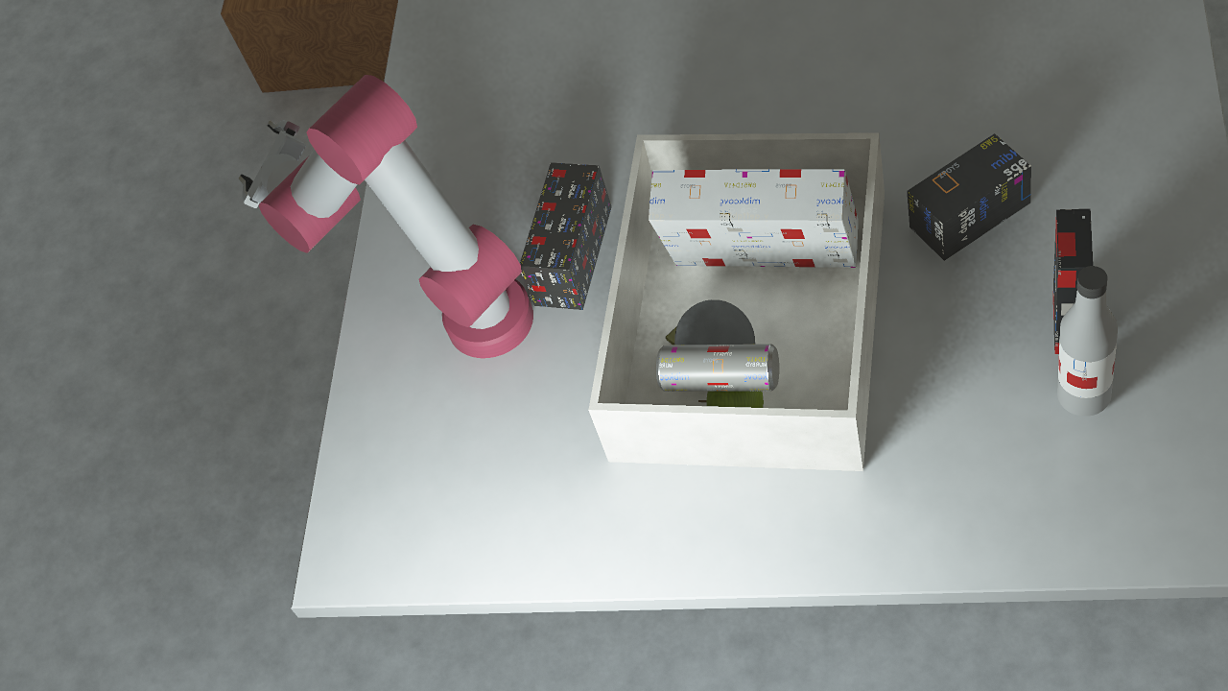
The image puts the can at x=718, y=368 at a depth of 6 feet.
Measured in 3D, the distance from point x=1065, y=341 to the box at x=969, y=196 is 1 foot.
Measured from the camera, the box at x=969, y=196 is 7 feet away.
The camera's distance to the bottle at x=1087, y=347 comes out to 6 feet.
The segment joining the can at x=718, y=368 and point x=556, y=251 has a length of 1 foot.
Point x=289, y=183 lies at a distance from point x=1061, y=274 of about 3 feet.
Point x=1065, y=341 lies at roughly 6 feet from the camera.
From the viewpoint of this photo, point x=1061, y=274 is 6 feet away.
